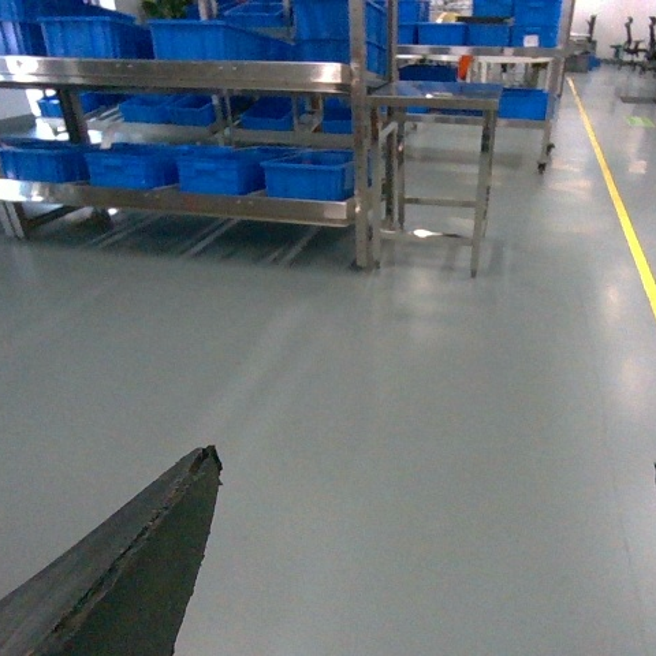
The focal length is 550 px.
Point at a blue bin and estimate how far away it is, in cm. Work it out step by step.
Position in the image: (315, 174)
Edges: (265, 175), (353, 175)
Size in the image = 353 - 265 = 88 px
True size ≈ 38.4 cm
Depth = focal length × true size / size in the image = 550 × 38.4 / 88 = 240.0 cm
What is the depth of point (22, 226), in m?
2.949
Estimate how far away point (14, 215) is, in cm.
288.8
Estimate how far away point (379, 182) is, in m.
2.468
